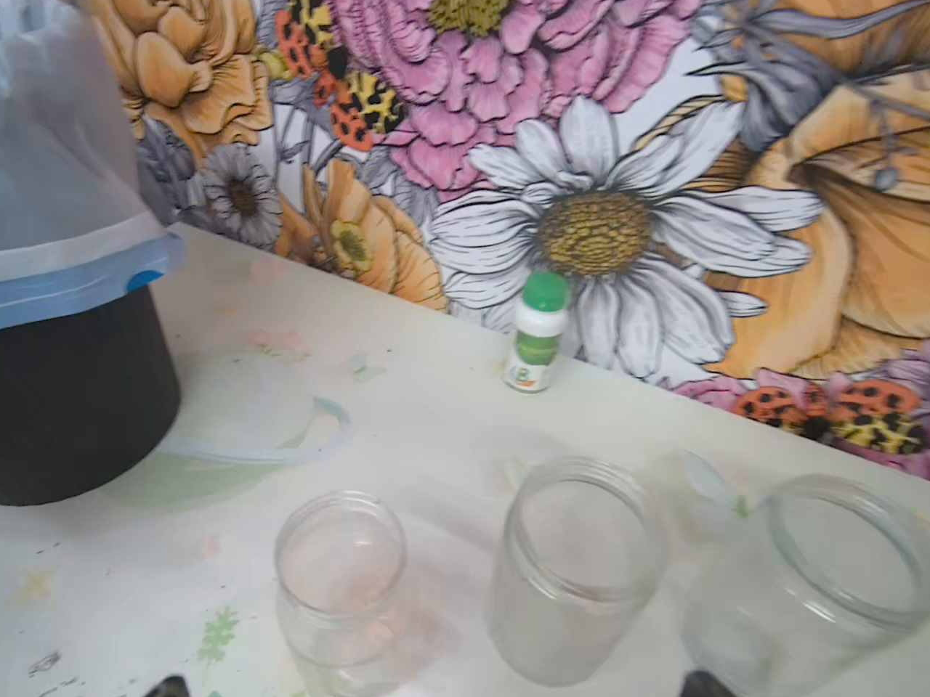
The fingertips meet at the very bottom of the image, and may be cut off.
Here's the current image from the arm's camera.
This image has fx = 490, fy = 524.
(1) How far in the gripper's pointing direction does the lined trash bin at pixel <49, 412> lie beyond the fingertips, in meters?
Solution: ~0.22 meters
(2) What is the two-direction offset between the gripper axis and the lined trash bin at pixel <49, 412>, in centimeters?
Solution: Left: 25 centimeters and down: 5 centimeters
